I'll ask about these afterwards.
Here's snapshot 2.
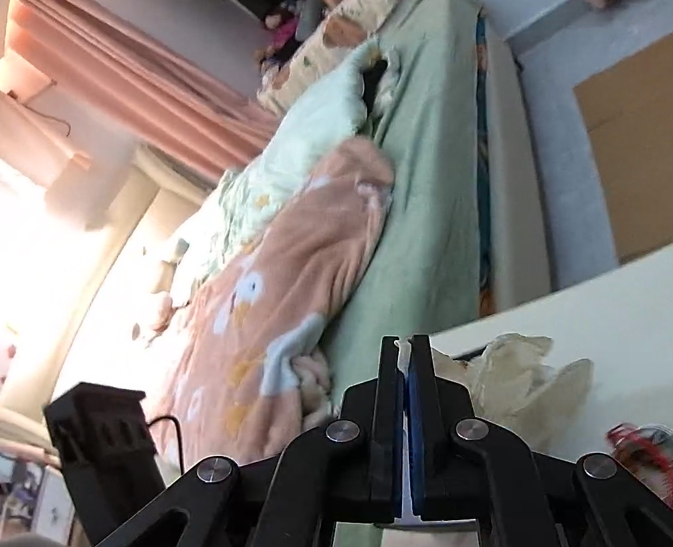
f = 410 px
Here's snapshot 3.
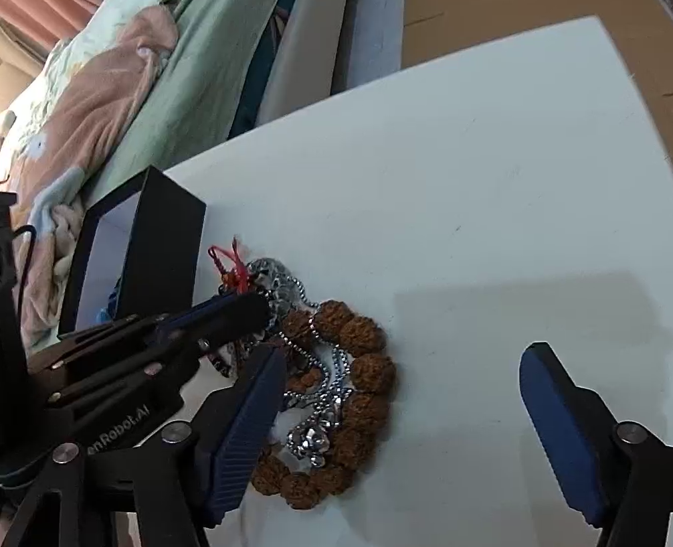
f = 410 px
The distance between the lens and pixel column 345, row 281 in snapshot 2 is 55.4 centimetres.
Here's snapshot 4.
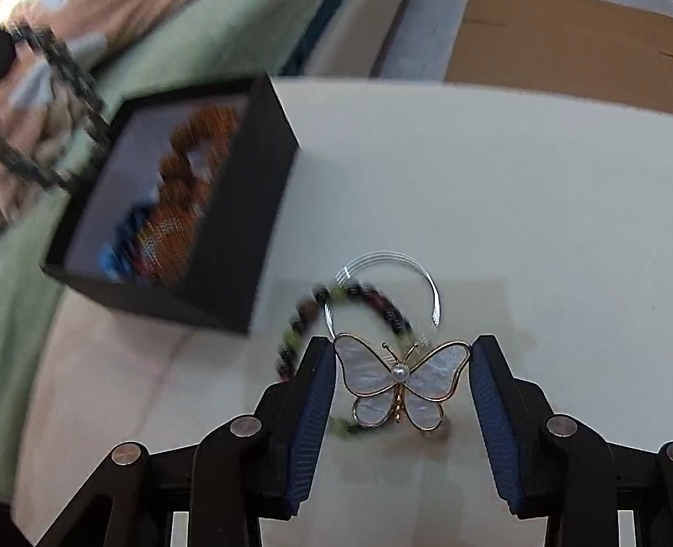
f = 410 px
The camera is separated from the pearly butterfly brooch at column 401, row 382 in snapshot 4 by 12.1 centimetres.
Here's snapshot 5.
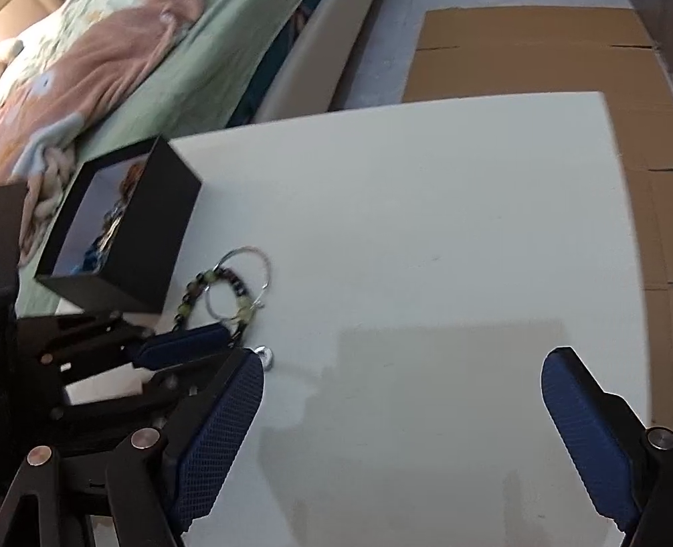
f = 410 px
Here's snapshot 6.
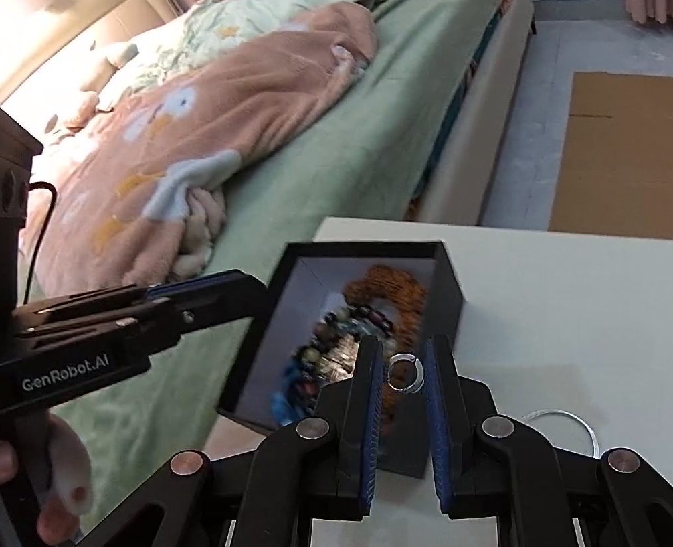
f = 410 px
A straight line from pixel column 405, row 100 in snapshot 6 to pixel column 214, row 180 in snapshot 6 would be 24.6 centimetres long.
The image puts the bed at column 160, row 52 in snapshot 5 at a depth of 50.8 centimetres.
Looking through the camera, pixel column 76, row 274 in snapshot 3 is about 29.1 centimetres away.
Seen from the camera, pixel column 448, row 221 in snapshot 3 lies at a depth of 18.9 centimetres.
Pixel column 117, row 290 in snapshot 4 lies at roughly 16.7 centimetres from the camera.
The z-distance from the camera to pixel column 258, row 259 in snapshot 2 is 64.7 centimetres.
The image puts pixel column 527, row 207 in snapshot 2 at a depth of 74.0 centimetres.
